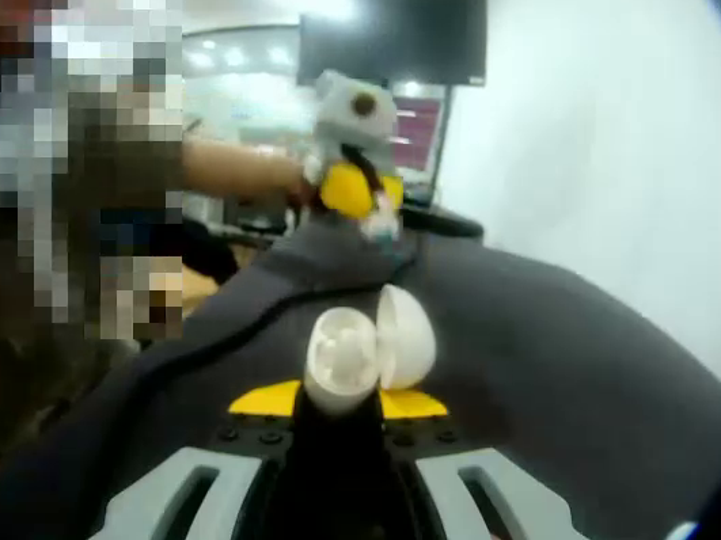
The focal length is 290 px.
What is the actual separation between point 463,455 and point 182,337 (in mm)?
147

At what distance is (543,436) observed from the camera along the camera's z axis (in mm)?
109

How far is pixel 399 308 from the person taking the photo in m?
0.11

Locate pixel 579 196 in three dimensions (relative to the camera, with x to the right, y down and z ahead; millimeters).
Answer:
(643, -201, 640)

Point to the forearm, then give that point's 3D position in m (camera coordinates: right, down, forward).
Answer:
(243, 171), at (-0.143, -0.121, 0.318)

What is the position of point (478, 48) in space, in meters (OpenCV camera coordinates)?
(0.282, -0.493, 0.466)

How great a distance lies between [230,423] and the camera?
0.07m

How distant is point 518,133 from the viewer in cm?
99.5

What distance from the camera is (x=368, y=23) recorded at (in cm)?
59.6

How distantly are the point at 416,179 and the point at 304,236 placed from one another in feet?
1.11

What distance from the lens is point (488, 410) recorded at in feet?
0.42

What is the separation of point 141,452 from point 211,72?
3205 mm

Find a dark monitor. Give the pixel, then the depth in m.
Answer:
(399, 27), 0.553 m

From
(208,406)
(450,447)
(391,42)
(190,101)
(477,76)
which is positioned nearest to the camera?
(450,447)

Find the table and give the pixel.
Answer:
(583, 361)

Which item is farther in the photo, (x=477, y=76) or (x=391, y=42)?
(x=391, y=42)

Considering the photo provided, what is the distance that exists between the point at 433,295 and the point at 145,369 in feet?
0.81

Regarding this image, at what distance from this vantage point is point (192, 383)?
107 millimetres

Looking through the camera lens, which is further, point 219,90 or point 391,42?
point 219,90

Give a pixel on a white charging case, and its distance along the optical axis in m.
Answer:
(365, 350), 0.113 m

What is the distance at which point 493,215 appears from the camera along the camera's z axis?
47.45 inches
